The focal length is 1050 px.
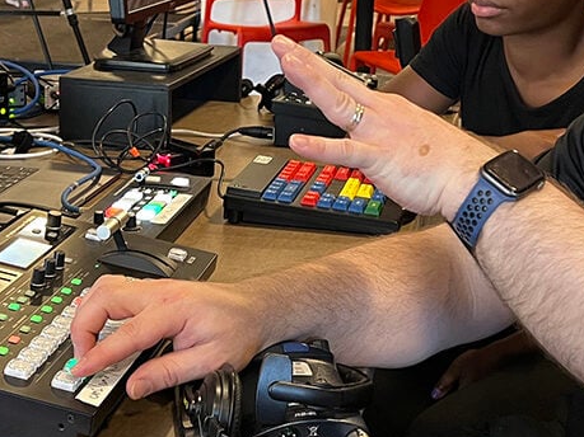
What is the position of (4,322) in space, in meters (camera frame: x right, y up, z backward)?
(-0.26, -0.09, -0.93)

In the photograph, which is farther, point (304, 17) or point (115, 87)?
point (304, 17)

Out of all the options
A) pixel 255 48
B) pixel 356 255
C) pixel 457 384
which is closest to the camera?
pixel 356 255

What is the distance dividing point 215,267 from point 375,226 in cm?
27

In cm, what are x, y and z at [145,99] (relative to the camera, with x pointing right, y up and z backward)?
(-25, 20, -174)

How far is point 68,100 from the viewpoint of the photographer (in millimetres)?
1744

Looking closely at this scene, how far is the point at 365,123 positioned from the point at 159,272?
263 mm

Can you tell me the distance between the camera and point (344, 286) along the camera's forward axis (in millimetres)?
1180

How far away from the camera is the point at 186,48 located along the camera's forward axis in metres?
1.97

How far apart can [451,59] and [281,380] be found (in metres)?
1.43

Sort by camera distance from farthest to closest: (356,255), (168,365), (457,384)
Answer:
(457,384)
(356,255)
(168,365)

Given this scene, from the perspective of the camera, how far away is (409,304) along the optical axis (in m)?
1.24

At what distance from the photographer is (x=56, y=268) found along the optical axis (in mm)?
1042

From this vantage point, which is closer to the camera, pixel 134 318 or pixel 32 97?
pixel 134 318

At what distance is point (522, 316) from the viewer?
97cm

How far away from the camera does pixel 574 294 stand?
0.93m

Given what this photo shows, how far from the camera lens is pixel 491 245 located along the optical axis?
971 mm

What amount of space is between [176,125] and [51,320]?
112 cm

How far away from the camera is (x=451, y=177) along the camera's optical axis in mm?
979

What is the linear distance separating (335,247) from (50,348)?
0.57 metres

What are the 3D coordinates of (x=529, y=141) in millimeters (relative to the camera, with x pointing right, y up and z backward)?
(416, 136, -1852)

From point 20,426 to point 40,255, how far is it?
293mm

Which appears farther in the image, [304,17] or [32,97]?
[304,17]
